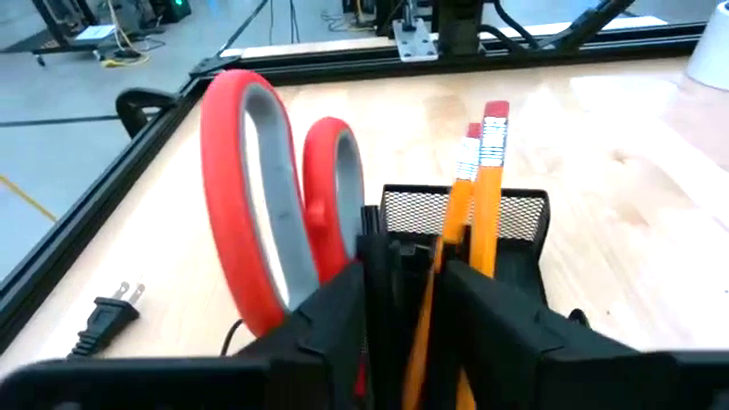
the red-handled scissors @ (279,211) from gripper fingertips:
4 cm
